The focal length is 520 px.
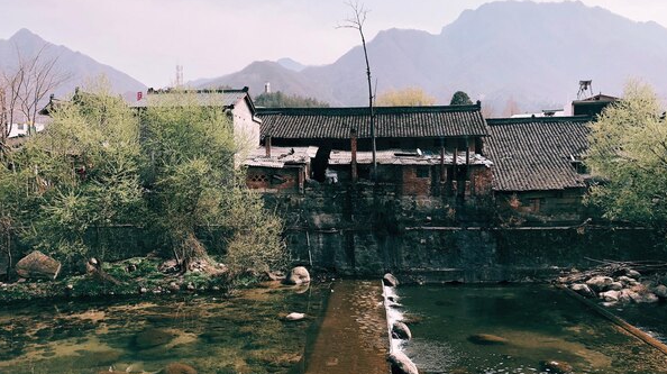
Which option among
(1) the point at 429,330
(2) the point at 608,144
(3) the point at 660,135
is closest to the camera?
(1) the point at 429,330

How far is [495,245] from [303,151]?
12.1 metres

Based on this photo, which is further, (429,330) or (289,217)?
(289,217)

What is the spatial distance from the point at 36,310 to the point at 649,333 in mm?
23087

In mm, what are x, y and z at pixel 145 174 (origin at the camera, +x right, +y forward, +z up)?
(-9174, 25410, 602)

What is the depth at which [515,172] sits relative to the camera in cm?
2932

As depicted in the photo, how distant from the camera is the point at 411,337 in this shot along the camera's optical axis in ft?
58.0

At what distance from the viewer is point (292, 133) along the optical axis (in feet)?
108

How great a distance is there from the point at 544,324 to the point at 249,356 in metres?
10.8

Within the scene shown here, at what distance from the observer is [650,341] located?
16812 mm

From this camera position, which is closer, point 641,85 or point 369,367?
point 369,367

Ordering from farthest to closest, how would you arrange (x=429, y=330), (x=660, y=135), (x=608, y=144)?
(x=608, y=144), (x=660, y=135), (x=429, y=330)

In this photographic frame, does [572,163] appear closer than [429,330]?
No

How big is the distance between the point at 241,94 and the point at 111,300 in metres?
13.9

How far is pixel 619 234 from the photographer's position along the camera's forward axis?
25.8m

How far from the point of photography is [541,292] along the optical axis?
23.4 metres

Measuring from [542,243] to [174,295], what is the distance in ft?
58.6

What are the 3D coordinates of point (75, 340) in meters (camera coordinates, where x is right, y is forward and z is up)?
(-8.64, 17.44, -5.16)

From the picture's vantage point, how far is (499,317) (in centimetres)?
2003

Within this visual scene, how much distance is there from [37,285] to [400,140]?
2066cm

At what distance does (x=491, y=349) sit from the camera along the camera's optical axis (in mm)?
16623

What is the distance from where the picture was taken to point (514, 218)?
89.8 feet

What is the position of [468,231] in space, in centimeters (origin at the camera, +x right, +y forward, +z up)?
(691, 2660, -229)
